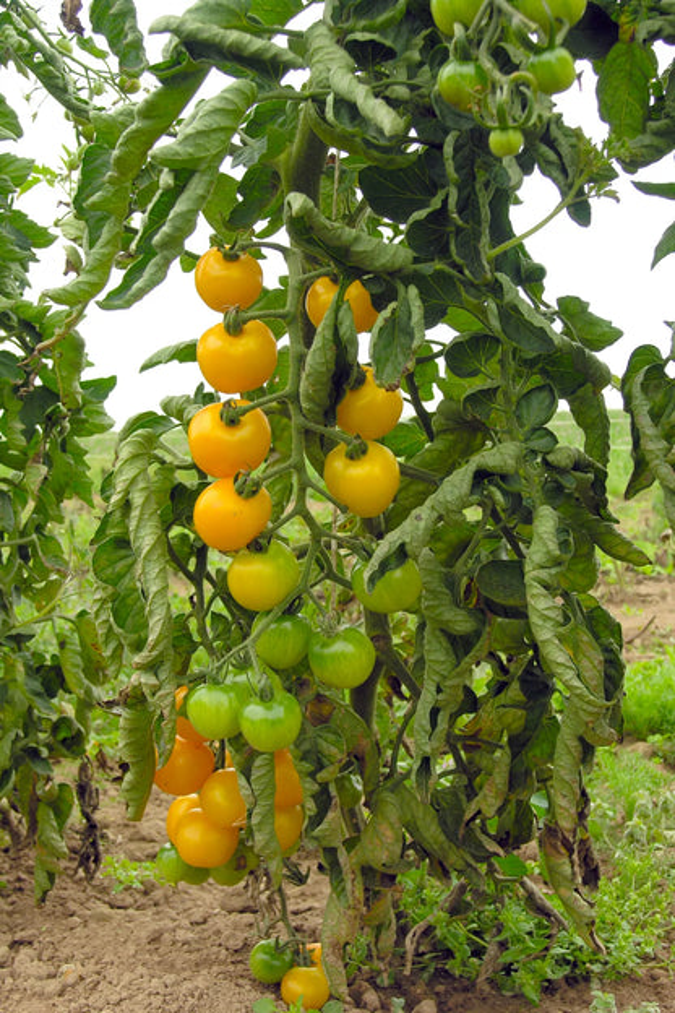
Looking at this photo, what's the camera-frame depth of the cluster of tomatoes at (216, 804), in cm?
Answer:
About 81.4 cm from the camera.
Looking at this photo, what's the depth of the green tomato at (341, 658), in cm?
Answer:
About 76.0 cm from the camera.
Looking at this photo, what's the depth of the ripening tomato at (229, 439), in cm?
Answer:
About 74.5 cm from the camera.
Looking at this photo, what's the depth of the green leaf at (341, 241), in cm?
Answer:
About 68.2 cm from the camera.
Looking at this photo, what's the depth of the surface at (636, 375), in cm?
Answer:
About 74.4 cm from the camera.
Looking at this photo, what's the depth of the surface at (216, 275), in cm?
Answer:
About 75.0 cm from the camera.
